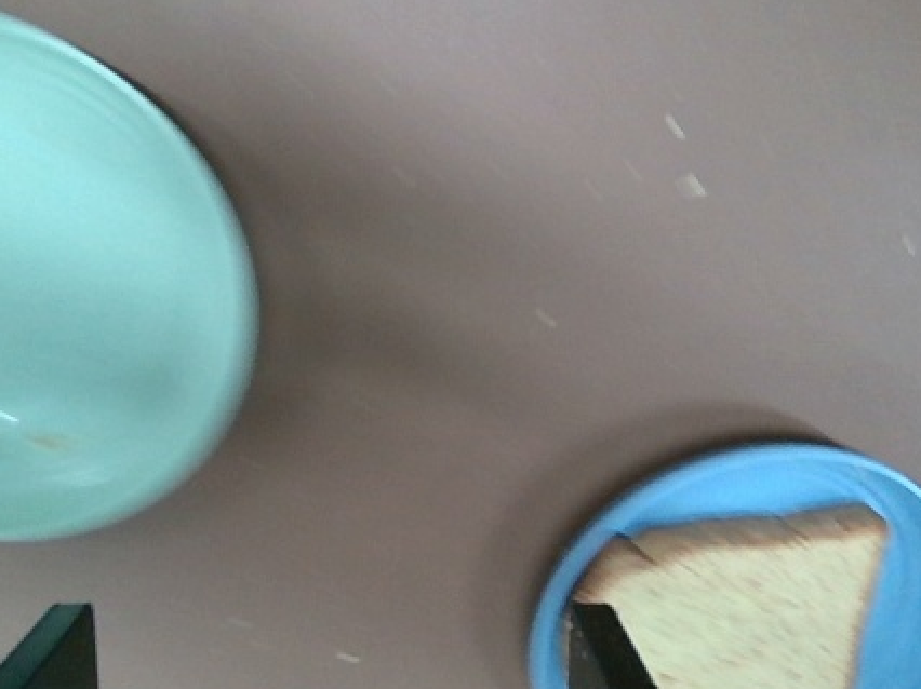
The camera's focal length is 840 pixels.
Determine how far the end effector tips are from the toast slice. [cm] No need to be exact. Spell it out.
Twenty-five centimetres.
